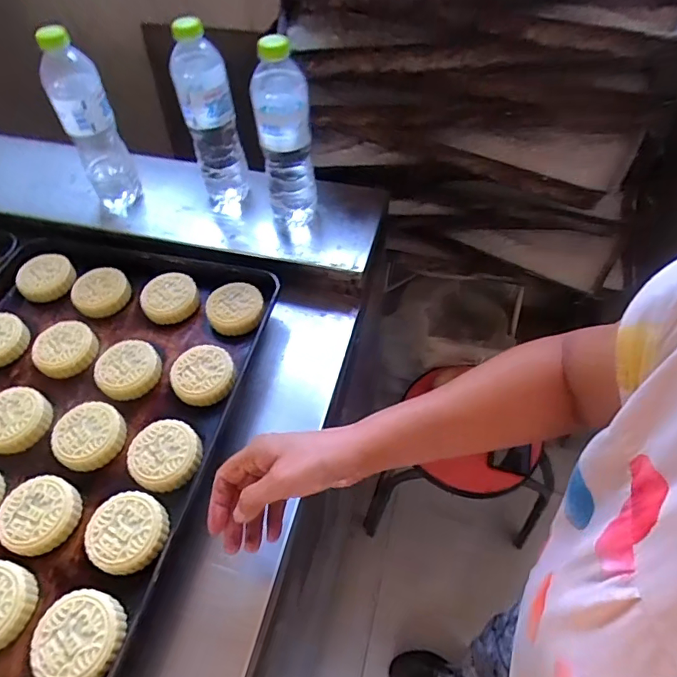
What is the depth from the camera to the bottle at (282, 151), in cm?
59.3
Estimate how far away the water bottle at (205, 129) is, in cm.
63.3
